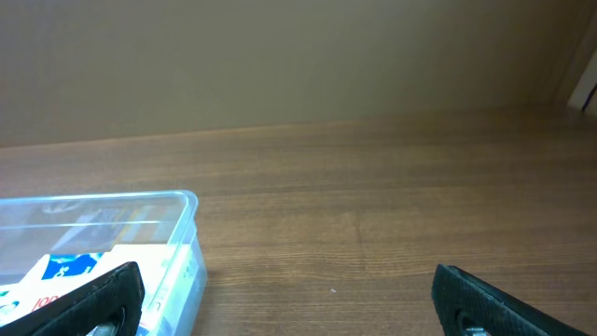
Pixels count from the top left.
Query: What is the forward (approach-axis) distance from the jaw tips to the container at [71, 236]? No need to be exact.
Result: The container at [71, 236]: 18 cm.
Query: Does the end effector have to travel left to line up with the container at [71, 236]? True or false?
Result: true
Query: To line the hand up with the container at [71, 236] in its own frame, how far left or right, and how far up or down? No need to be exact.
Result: It's 24 cm to the left and 13 cm down.
